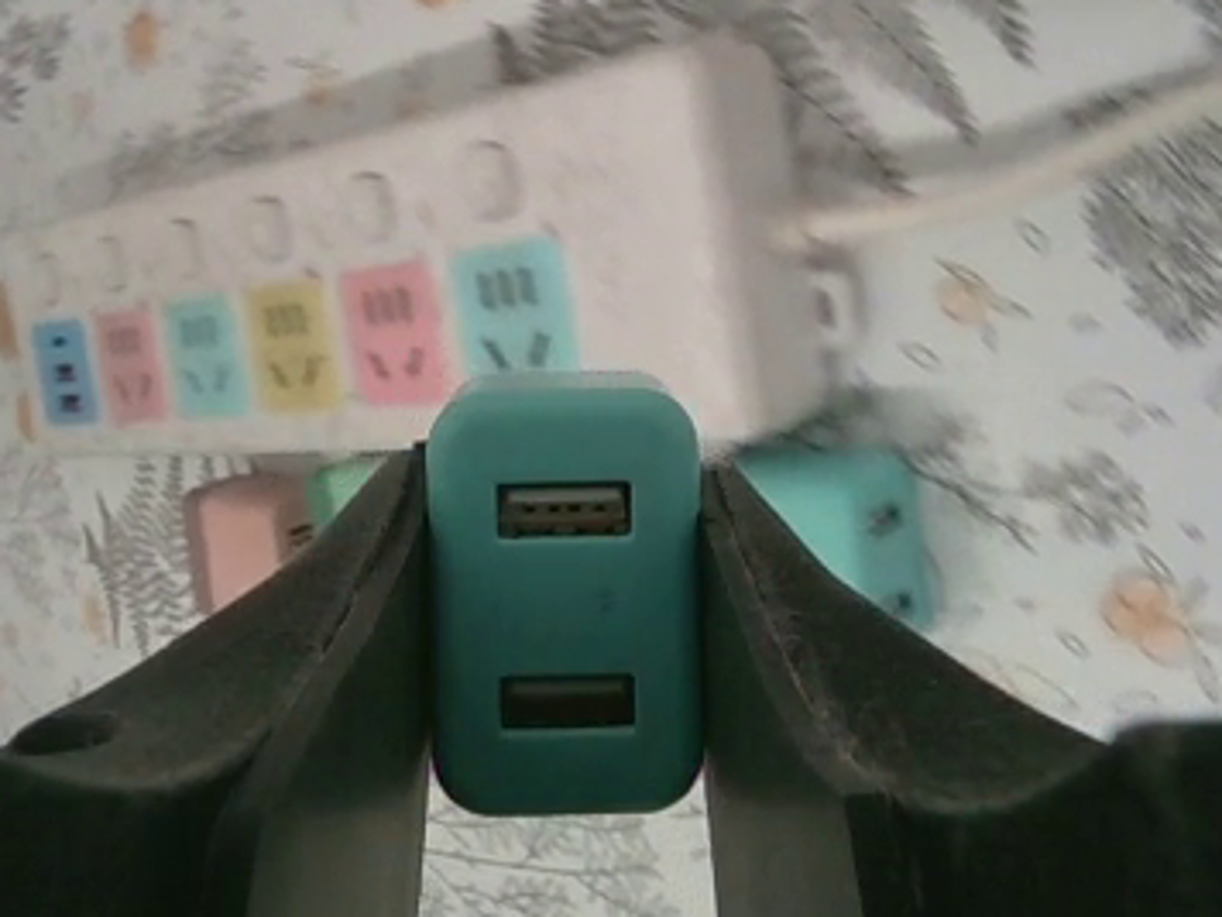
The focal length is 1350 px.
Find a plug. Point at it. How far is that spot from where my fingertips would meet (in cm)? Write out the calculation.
Where the fingertips would meet: at (571, 488), depth ≈ 14.9 cm
Plug: at (568, 592), depth ≈ 12.5 cm
Ahead = object depth - fingertip depth = 12.5 - 14.9 = -2.4 cm
Right of the fingertips ≈ 0.0 cm
Down from the fingertips ≈ 0.7 cm
Distance = sqrt(ahead^2 + right^2 + down^2) = sqrt((-2.4)^2 + 0.0^2 + 0.7^2) = 2.5 cm
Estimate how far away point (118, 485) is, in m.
0.49
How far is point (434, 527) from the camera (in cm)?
12.4
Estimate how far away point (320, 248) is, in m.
0.34
